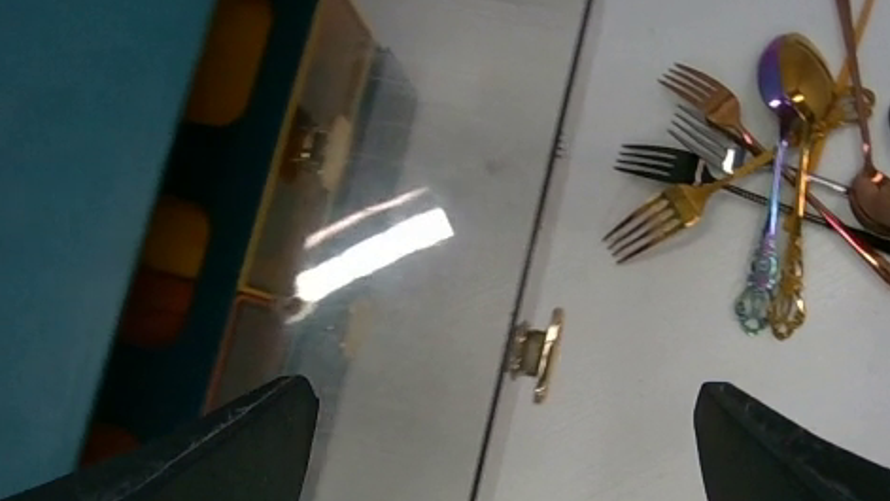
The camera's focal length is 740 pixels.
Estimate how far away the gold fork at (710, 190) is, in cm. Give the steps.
Real span ≈ 11.3 cm
Endpoints: (609, 245), (765, 161)
Apparent span = sqrt((765 - 609)^2 + (245 - 161)^2) = 177 px
Depth = focal length * real span / apparent span = 740 * 11.3 / 177 = 47.2 cm
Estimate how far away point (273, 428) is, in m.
0.128
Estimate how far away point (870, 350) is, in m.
0.460
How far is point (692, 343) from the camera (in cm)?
47.2
